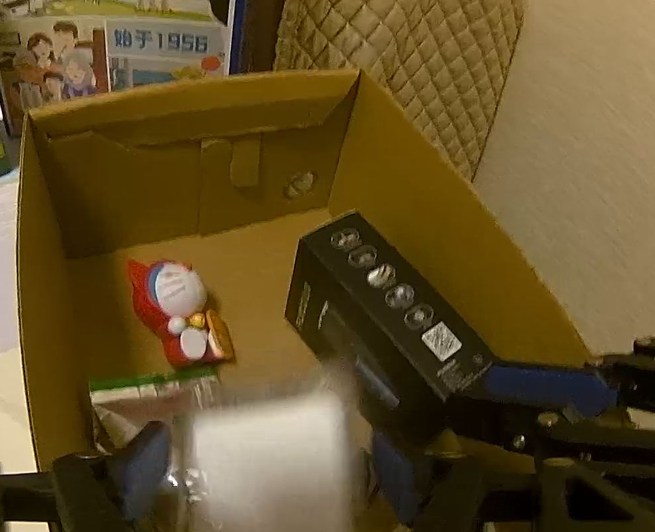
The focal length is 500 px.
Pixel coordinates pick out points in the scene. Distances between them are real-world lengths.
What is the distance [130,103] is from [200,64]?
0.403ft

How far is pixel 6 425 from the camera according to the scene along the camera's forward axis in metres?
0.240

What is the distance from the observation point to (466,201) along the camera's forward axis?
0.252 meters

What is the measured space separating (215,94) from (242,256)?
126 millimetres

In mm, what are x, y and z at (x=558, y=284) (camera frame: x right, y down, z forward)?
(370, 23, 733)

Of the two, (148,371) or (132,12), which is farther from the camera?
(132,12)

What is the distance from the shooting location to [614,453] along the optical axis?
4.52 inches

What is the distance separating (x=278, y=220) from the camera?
38.7 centimetres

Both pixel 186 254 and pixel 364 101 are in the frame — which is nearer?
pixel 364 101

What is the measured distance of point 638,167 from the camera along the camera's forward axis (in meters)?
0.565

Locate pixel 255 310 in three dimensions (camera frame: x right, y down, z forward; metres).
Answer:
(-0.048, 0.030, 0.330)

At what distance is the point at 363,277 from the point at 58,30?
1.014ft

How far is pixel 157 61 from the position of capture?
0.355 m

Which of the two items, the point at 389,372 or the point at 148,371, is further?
the point at 148,371

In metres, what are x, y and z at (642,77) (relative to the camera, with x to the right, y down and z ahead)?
(0.411, -0.250, 0.516)

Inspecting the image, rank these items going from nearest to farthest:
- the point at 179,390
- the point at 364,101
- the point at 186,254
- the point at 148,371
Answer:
the point at 179,390 < the point at 148,371 < the point at 364,101 < the point at 186,254

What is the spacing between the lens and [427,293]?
0.260 meters

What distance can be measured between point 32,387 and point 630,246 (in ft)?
2.313

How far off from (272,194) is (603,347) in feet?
1.934

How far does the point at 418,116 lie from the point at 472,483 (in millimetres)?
633

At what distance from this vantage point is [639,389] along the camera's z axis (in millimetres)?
154

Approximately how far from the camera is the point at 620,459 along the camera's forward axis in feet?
0.371

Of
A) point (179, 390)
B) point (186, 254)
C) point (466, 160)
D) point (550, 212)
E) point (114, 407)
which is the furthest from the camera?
point (466, 160)
